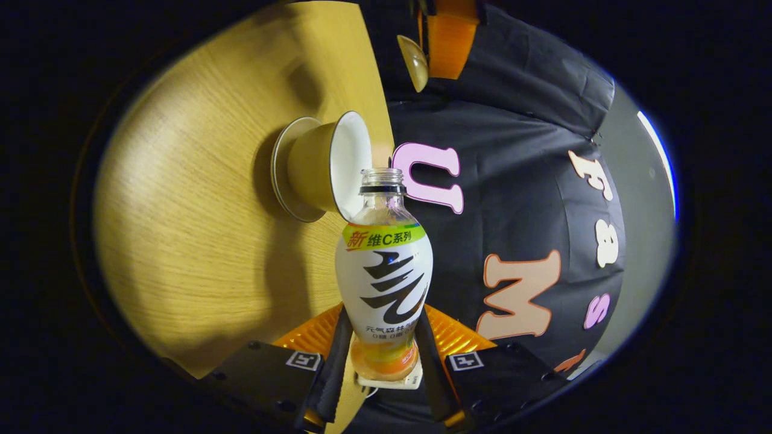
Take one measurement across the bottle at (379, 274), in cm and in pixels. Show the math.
Actual size ~ 5.3 cm
Edge pixels: (336, 274), (431, 274)
Size in pixels = 431 - 336 = 95 px
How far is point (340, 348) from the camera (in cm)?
7.9
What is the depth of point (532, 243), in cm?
59.1
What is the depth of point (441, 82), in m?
0.61
